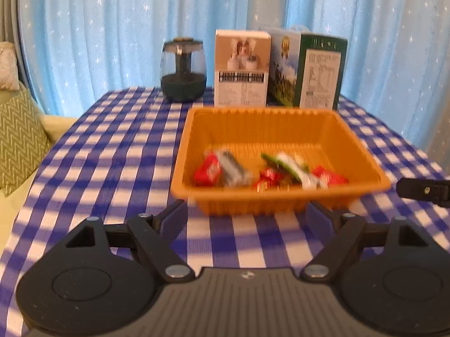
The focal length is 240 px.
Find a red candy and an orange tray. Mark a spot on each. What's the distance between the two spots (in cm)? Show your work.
Red candy: pixel (207, 176), depth ≈ 27.9 cm
Orange tray: pixel (317, 135), depth ≈ 44.0 cm
Difference in the image plane ≈ 19.0 cm
Depth difference = 44.0 − 27.9 = 16.1 cm
Total distance = √(difference in the image plane² + depth difference²) = √(19.0² + 16.1²) = 24.9 cm
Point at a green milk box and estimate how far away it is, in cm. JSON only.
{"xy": [306, 73], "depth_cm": 50.0}
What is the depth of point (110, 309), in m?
0.039
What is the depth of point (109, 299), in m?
0.042
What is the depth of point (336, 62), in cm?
50.1
